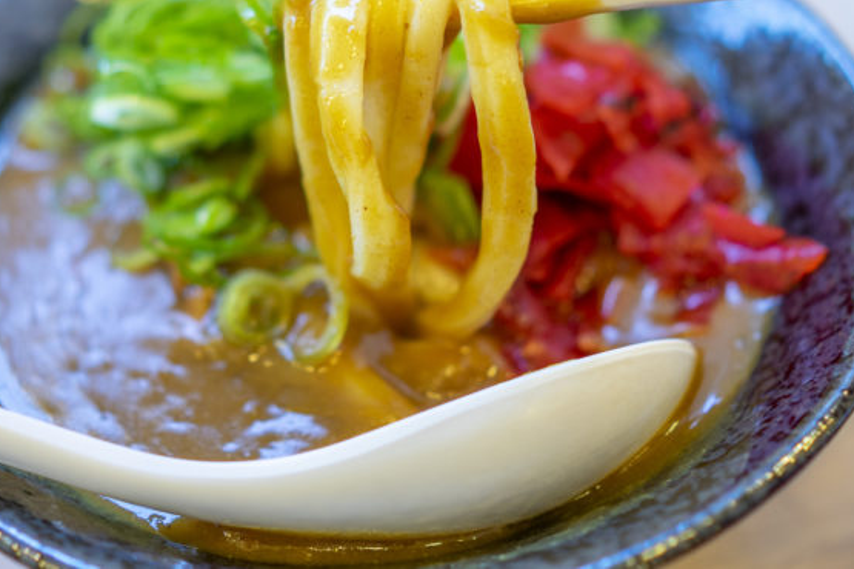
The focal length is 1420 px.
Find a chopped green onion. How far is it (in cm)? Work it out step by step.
Pixel: (334, 314)
Opposite edges: (317, 263), (325, 359)
Size in pixels = sqrt((325 - 317)**2 + (359 - 263)**2) = 96 px
True size ~ 1.7 cm
Distance = focal length * true size / size in pixels = 1420 * 1.7 / 96 = 25.1 cm
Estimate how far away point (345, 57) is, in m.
0.22
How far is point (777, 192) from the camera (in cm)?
27.3
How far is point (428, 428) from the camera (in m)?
0.22
